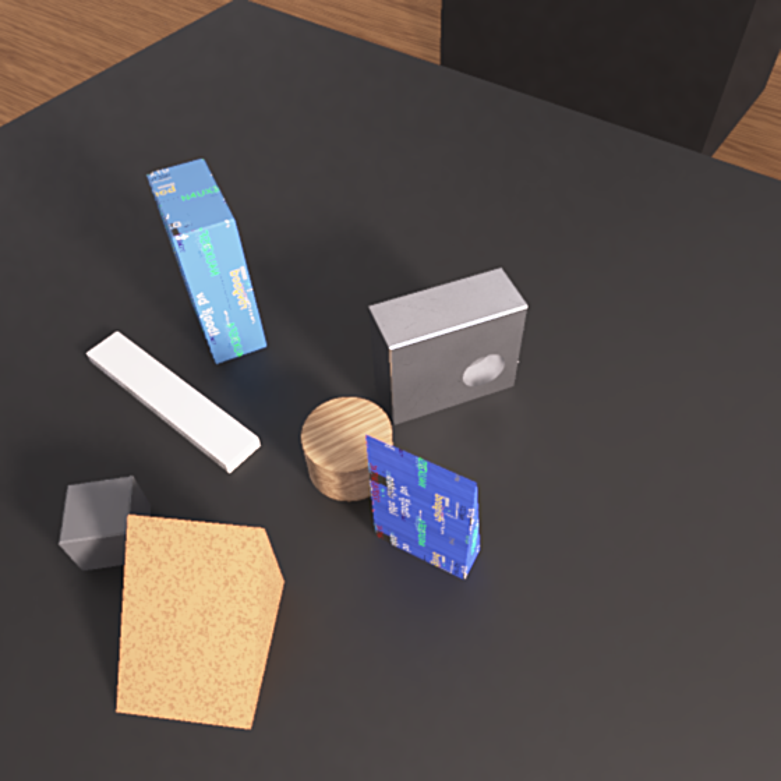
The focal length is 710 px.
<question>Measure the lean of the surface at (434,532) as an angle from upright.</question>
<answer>0°</answer>
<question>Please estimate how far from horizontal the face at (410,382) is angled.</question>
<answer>90°</answer>
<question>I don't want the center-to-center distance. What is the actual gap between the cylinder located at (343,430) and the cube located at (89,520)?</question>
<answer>8 cm</answer>
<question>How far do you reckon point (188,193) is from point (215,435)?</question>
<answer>12 cm</answer>
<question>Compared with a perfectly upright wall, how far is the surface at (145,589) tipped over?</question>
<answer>50°</answer>
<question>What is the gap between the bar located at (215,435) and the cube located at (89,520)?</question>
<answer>4 cm</answer>
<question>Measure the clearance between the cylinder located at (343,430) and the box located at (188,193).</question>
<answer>7 cm</answer>
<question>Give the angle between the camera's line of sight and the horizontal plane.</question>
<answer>52°</answer>
